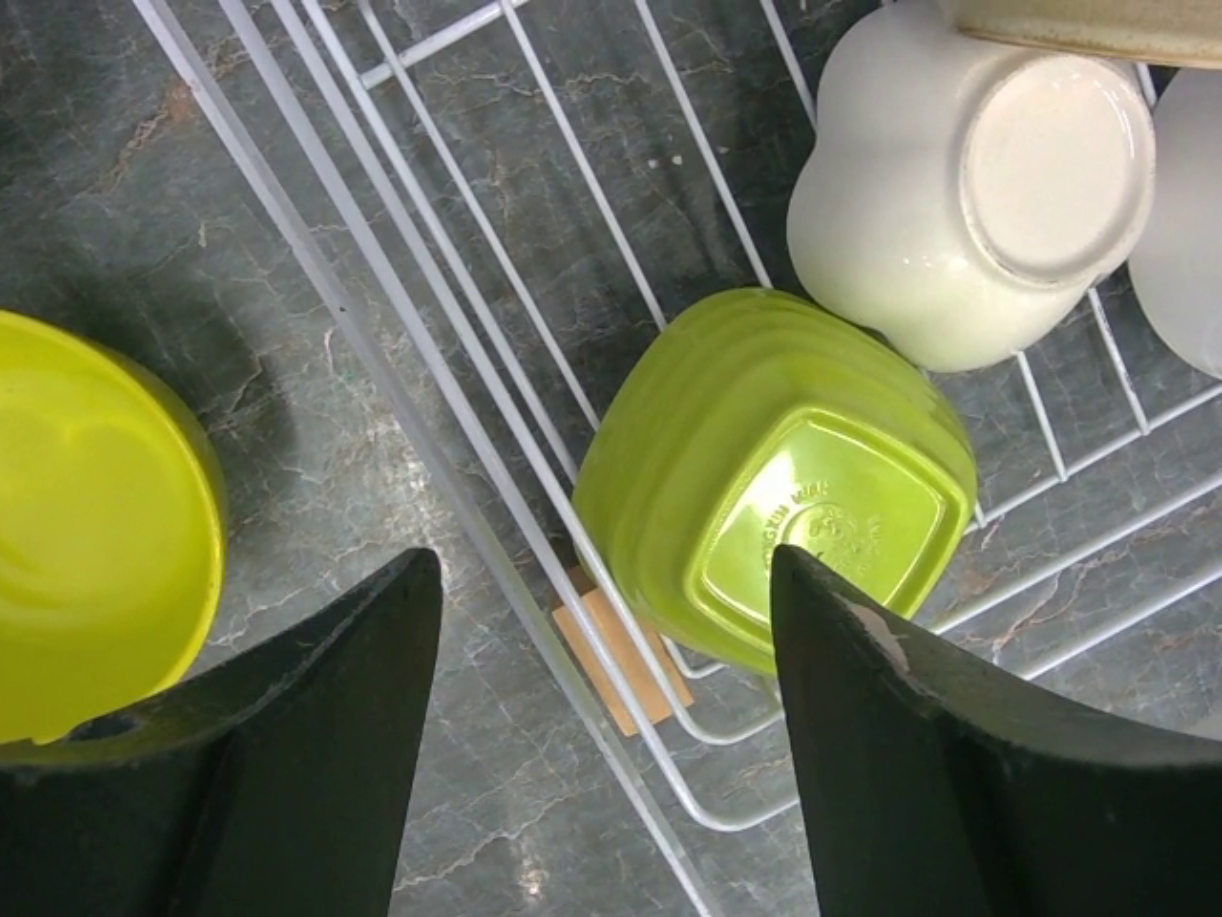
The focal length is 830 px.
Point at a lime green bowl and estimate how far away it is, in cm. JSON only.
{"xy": [776, 440], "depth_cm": 18.4}
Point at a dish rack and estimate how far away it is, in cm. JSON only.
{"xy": [327, 85], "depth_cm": 22.4}
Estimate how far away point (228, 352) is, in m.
0.238
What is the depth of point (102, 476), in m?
0.234
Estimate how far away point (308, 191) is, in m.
0.230
